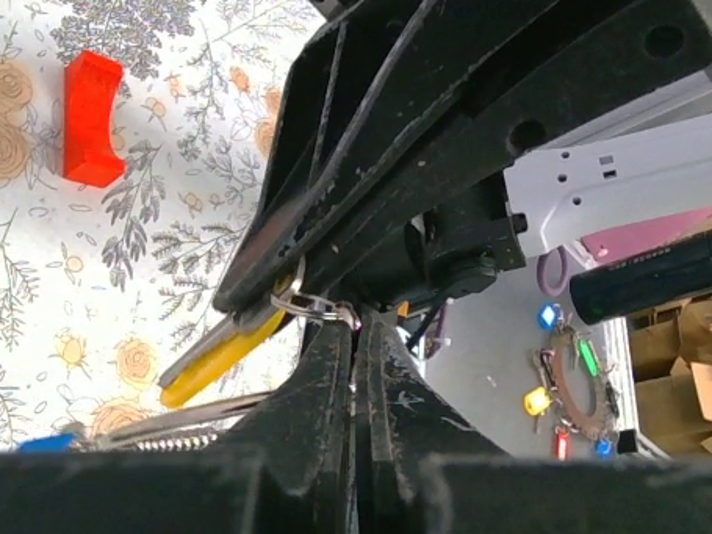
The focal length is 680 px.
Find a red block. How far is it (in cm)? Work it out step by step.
Position in the image: (94, 72)
Opposite edges: (93, 54), (93, 185)
Span in the image = 185 - 54 = 131 px
Real span: about 7.9 cm
Distance = focal length * real span / span in the image = 680 * 7.9 / 131 = 41.0 cm
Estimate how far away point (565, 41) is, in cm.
13.7
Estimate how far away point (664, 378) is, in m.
2.938
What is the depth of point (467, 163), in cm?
15.2
